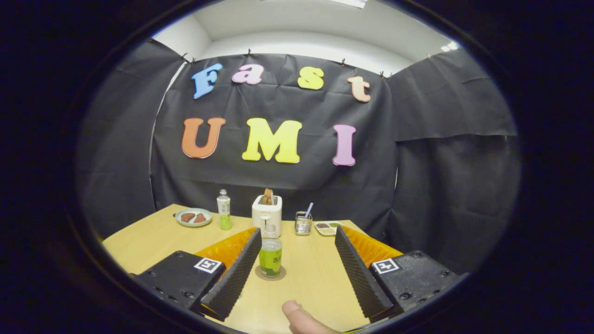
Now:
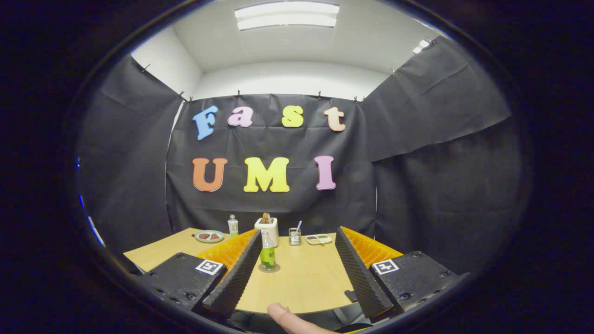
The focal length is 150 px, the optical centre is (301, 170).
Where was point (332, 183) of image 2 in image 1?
[351, 159]
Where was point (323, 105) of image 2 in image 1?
[347, 72]
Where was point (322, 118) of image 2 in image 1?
[345, 84]
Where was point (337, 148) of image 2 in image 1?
[360, 120]
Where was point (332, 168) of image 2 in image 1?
[353, 141]
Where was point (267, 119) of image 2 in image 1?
[279, 78]
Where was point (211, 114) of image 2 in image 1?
[214, 72]
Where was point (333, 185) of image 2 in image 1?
[352, 161]
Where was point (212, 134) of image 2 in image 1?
[212, 92]
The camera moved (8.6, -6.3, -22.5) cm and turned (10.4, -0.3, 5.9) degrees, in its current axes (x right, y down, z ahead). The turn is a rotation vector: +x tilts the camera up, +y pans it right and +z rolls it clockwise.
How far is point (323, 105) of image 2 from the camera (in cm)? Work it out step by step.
Same point in image 1: (347, 72)
Lens distortion: too large to triangulate
Estimated depth ≈ 133.6 cm
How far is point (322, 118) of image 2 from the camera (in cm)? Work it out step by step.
Same point in image 1: (345, 84)
Lens distortion: too large to triangulate
Estimated depth ≈ 129.7 cm
